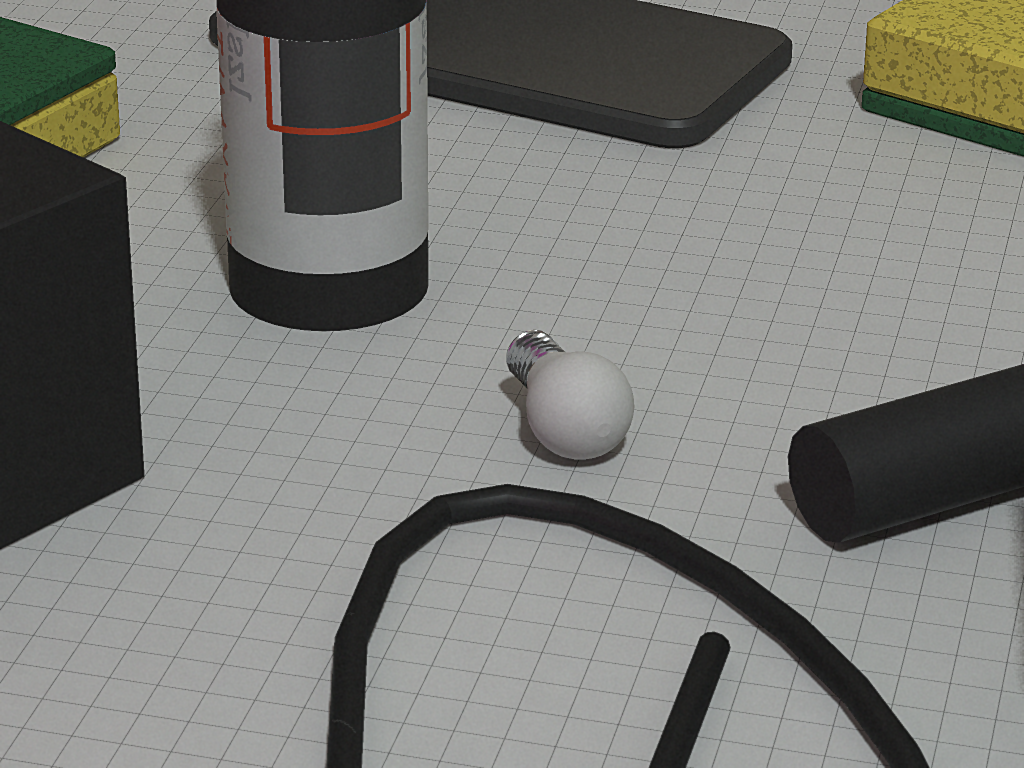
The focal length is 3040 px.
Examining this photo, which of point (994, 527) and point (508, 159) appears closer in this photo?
point (994, 527)

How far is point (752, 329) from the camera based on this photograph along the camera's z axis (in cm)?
70.8

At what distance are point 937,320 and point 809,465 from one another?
10.2 centimetres

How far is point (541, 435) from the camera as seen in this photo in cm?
64.8

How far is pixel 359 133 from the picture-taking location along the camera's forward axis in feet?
2.243

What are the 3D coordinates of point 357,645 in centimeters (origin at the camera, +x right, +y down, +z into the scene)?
(-3.0, 5.0, 58.2)

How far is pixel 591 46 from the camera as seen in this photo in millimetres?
834

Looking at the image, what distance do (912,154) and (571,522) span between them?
0.207 m

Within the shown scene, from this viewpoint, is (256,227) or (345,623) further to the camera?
(256,227)

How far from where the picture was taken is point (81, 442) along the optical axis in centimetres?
62.9

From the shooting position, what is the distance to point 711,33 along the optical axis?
0.842 meters

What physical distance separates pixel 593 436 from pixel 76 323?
112 mm

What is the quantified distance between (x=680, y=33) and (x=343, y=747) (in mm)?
341

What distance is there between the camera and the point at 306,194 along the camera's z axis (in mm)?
689

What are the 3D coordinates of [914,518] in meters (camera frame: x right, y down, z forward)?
(0.083, 0.028, 0.627)

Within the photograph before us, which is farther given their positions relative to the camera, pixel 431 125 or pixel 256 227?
pixel 431 125

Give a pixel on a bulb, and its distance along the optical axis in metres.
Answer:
[571, 396], 0.642 metres

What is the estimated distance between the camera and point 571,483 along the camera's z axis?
64.7 centimetres
